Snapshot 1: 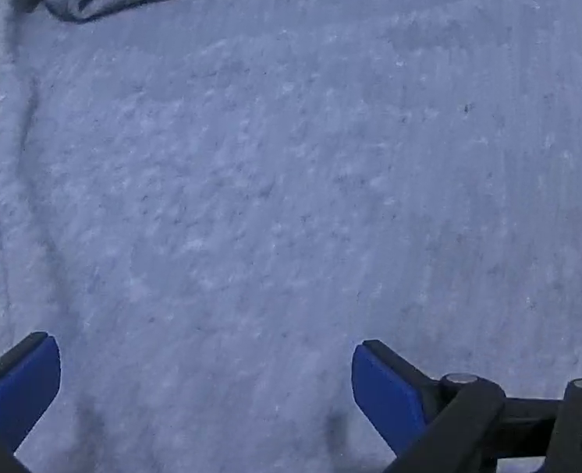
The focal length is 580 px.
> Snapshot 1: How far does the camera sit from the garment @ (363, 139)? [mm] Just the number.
269
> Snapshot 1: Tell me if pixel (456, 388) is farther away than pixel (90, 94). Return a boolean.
false
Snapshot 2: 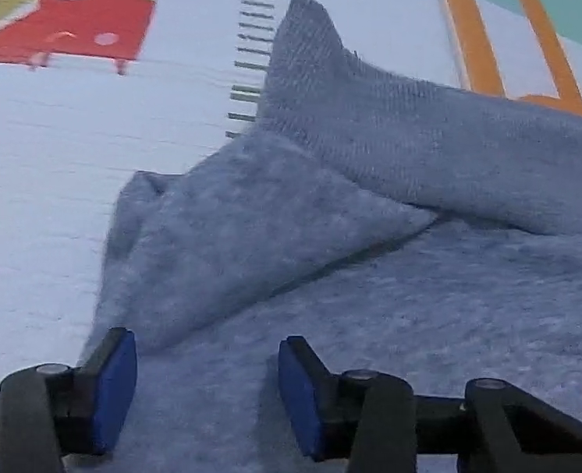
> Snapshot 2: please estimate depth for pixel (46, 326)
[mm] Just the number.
189
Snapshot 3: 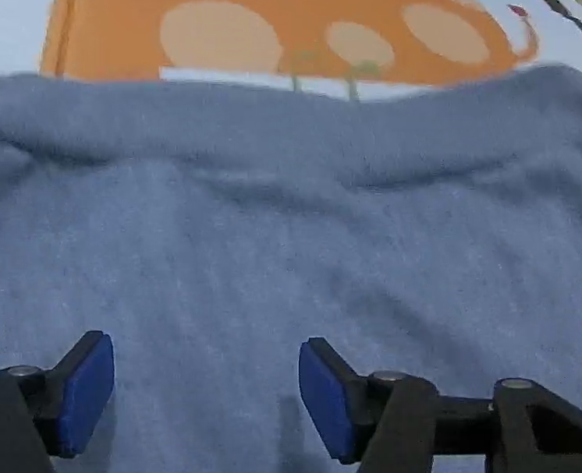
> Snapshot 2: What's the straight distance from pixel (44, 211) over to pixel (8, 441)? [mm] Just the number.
155
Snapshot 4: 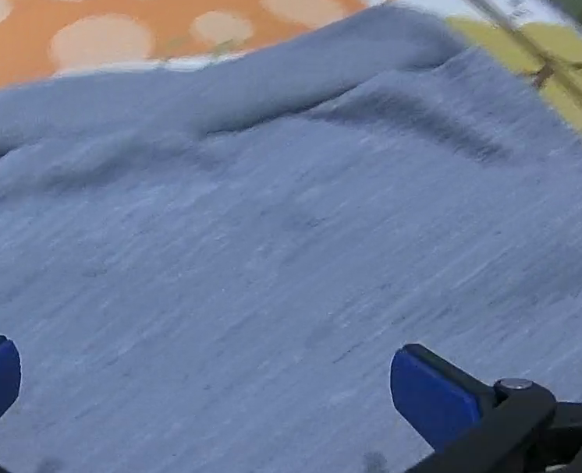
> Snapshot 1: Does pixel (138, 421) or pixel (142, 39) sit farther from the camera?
pixel (142, 39)
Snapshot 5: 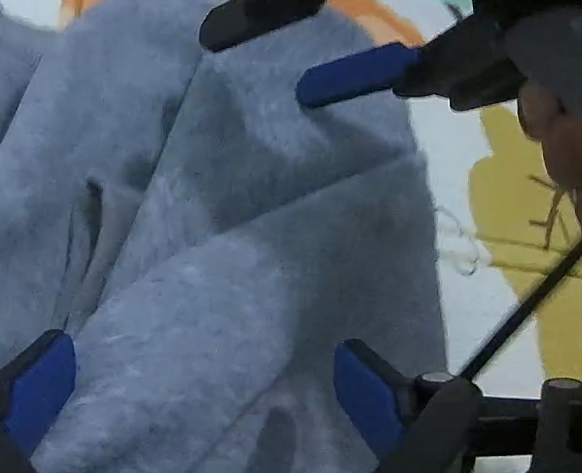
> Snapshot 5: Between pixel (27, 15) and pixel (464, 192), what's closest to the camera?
pixel (27, 15)
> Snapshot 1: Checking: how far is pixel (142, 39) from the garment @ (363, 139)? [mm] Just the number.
131
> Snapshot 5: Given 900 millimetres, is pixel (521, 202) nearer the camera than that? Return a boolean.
true
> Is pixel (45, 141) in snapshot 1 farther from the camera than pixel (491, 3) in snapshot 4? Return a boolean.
false
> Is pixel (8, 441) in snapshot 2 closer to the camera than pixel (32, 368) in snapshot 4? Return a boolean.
true
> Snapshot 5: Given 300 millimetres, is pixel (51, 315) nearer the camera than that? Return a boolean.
true
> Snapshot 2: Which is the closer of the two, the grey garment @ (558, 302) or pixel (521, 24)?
grey garment @ (558, 302)
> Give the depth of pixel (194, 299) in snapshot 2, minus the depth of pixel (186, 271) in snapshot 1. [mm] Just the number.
-80
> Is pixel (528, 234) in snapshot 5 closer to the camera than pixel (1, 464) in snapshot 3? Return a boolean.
false
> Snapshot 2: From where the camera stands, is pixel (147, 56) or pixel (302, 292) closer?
pixel (302, 292)
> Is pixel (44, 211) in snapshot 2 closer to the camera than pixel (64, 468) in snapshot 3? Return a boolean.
false
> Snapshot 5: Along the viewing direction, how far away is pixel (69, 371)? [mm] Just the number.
127
